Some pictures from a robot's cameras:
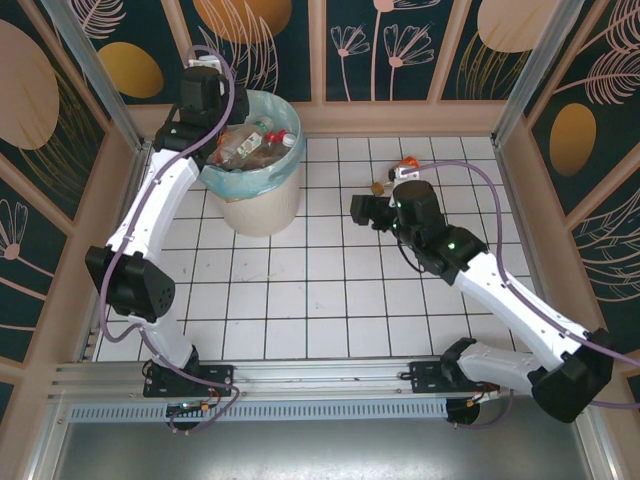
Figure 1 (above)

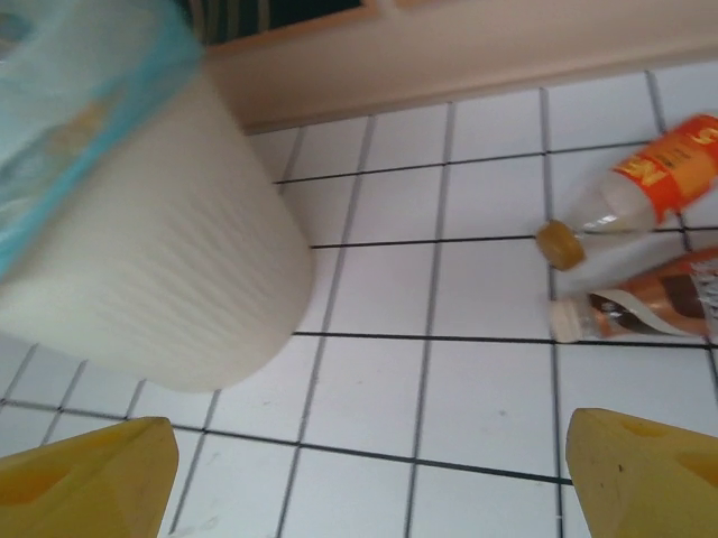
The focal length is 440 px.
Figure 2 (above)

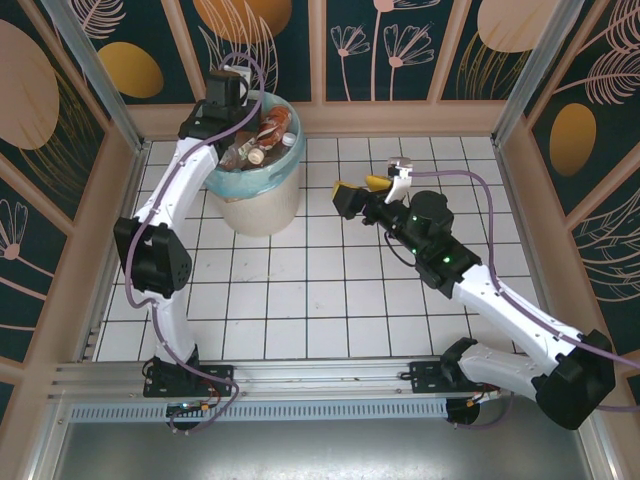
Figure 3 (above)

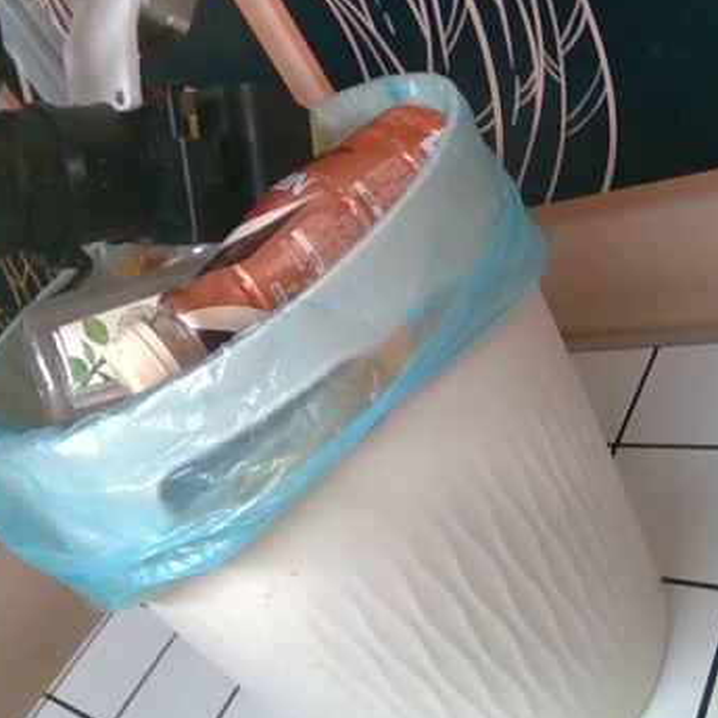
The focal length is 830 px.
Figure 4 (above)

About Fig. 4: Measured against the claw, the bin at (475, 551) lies right.
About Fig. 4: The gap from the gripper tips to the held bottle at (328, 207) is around 0.233 m.
